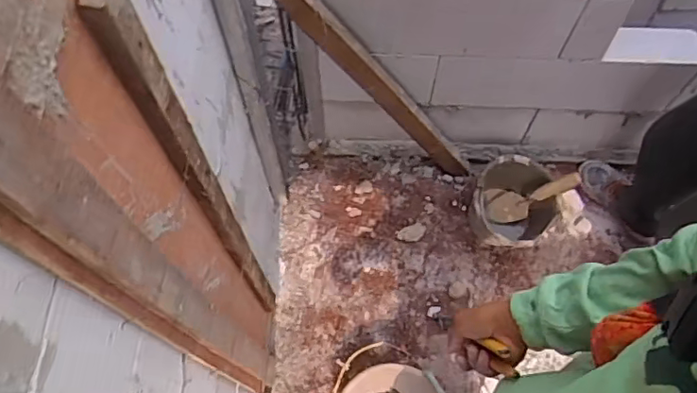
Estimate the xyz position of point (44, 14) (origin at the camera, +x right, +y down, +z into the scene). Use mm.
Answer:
(-221, -132, 415)

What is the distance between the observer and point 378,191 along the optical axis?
1.651 meters

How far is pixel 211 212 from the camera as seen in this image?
869 millimetres

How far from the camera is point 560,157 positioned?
1642 millimetres

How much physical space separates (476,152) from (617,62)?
46.9cm

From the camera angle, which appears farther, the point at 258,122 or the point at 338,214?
the point at 338,214

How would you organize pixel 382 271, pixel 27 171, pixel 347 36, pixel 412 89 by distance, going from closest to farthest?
pixel 27 171, pixel 347 36, pixel 412 89, pixel 382 271

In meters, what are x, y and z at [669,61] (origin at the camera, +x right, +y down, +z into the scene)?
(0.711, -0.299, 1.262)

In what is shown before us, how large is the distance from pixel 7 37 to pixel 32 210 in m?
0.114

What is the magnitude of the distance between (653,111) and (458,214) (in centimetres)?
56.1

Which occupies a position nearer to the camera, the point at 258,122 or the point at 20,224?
the point at 20,224

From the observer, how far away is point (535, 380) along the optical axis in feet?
1.986

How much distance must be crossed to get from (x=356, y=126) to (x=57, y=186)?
1237mm

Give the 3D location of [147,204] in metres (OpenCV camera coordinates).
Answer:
(-0.223, 0.009, 0.632)

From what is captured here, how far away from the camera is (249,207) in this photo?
4.845 ft

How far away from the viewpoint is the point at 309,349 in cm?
146.3

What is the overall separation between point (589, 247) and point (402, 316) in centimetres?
55.9

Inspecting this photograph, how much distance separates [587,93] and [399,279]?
670 mm

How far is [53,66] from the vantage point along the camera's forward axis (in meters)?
0.427

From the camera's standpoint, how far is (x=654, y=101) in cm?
141.0

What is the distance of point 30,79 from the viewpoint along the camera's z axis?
1.314 ft

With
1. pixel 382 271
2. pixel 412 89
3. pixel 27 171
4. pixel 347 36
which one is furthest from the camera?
pixel 382 271

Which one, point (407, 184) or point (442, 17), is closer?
point (442, 17)
